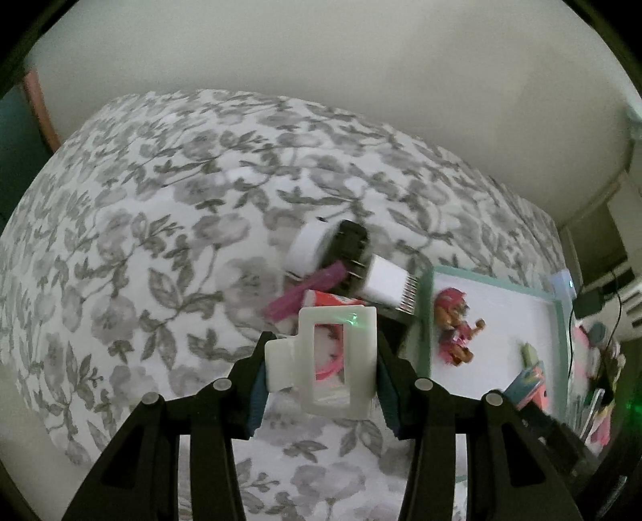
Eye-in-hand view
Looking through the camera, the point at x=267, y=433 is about 18 centimetres away.
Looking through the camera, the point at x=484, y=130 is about 34 centimetres away.
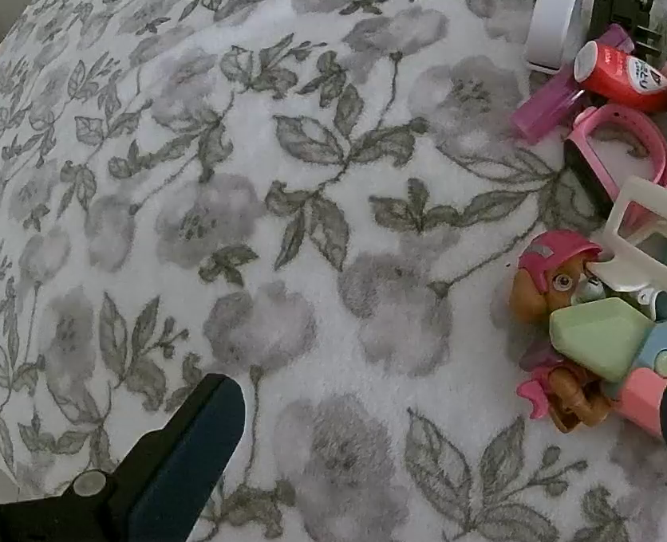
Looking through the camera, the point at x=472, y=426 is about 19 centimetres away.
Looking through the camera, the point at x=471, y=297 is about 21 centimetres away.
